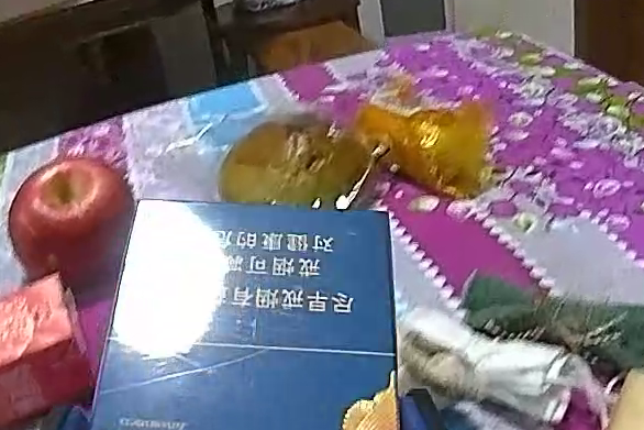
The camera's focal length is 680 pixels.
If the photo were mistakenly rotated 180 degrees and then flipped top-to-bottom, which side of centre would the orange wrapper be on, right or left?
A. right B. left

B.

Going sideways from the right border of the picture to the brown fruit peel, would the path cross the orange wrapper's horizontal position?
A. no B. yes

B.

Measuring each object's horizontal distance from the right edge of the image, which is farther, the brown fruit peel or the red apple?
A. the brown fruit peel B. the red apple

B.

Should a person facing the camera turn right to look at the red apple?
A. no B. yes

B.

